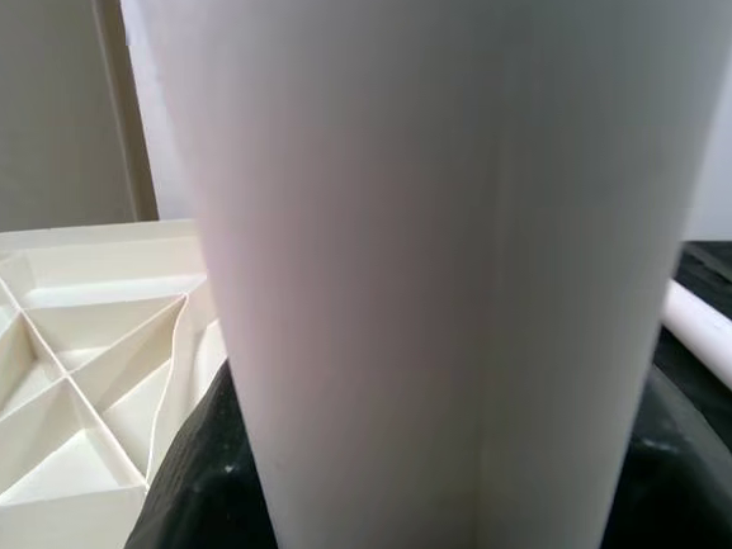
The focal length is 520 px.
Which of pixel (206, 103) and pixel (61, 487) is at the greater distance from the camera?
=> Pixel (61, 487)
I'd like the distance from the camera to pixel (553, 80).
=> Around 4.3 cm
Quick check: how far is pixel (553, 80) from pixel (398, 75)?
=> Around 1.3 cm
If I'm looking through this camera, how far away is pixel (398, 75)?
=> Around 4.2 cm
Depth check: is pixel (27, 387) in front of pixel (341, 310) from the camera's point of view? (yes/no)
=> No
Tell me the distance between pixel (163, 161) and pixel (206, 103).
=> Around 50.3 cm
Distance of pixel (163, 161) from camera < 60 cm? (yes/no)
=> Yes
Estimate the real-world distance between pixel (27, 387) and pixel (341, 310).
=> Around 27.4 cm
